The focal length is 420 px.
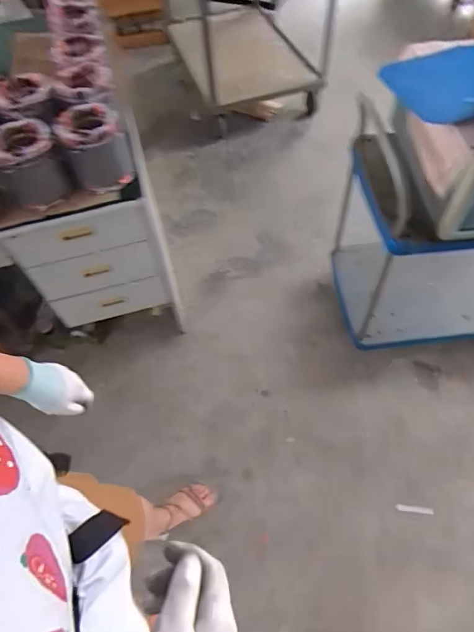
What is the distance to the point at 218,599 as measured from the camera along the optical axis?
0.331 m

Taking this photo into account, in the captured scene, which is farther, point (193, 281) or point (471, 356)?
point (193, 281)

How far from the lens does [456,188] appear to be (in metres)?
0.950

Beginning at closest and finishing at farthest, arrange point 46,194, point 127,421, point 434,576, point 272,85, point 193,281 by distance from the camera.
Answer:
point 46,194 < point 434,576 < point 127,421 < point 193,281 < point 272,85

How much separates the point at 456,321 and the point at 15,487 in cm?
159.4

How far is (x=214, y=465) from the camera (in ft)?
4.789

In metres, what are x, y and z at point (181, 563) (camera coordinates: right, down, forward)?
(-0.045, 0.201, 0.342)

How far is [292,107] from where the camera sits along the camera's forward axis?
92.66 inches

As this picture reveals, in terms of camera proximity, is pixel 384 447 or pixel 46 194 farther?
pixel 384 447

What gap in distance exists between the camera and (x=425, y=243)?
1110 mm

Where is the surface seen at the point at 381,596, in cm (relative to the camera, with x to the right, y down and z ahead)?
(42.5, 82.5, 123.6)

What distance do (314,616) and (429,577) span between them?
360 mm

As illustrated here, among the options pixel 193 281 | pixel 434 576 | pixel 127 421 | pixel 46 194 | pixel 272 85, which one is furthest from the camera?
pixel 272 85

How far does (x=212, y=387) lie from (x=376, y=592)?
817 mm

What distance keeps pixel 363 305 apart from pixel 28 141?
123.0 cm

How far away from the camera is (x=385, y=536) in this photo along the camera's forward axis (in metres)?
1.319

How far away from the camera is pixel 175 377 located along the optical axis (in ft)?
5.284

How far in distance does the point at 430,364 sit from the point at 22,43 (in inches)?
71.44

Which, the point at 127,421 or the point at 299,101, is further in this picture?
the point at 299,101

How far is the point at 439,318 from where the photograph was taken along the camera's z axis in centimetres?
157.7

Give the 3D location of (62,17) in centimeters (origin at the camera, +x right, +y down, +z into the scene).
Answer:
(-50.6, -86.5, 121.6)

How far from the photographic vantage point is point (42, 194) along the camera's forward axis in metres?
1.025

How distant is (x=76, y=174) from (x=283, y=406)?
102.5 cm
